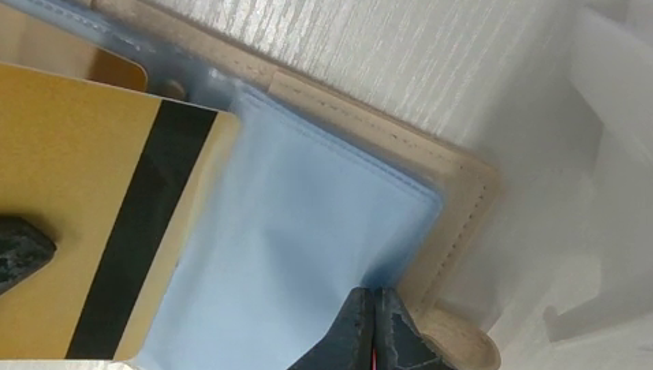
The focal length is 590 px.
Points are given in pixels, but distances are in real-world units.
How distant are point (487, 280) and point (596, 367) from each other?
0.04 m

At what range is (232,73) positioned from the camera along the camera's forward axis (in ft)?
0.45

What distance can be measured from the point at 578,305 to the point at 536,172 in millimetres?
38

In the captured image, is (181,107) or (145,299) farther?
(145,299)

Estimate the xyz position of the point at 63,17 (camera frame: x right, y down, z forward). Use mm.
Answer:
(-58, -37, 141)

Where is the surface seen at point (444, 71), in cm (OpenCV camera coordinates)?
(2.6, -2.5, 12.9)

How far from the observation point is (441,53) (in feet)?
0.42

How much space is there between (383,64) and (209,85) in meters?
0.04

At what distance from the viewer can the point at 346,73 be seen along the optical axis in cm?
13.4

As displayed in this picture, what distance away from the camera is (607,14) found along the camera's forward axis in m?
0.12

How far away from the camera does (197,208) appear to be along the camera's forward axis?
0.489 feet

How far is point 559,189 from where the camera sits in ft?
0.44

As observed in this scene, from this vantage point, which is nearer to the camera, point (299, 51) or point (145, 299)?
point (299, 51)

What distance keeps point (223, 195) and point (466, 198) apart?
0.194ft

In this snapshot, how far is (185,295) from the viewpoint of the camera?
0.16 meters

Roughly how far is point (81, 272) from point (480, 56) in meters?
0.11

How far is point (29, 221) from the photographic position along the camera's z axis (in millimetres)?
137

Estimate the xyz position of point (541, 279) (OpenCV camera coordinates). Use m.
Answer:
(0.054, 0.024, 0.142)

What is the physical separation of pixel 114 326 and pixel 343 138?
78mm

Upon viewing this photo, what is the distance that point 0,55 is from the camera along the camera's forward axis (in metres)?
0.14
